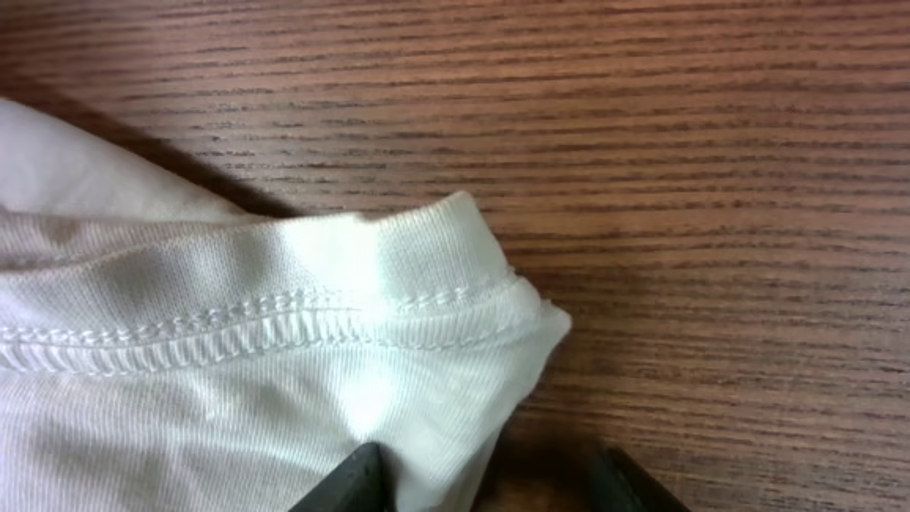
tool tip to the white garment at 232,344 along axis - 1.3 centimetres.
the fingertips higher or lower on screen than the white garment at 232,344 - Lower.
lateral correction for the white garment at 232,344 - Left.
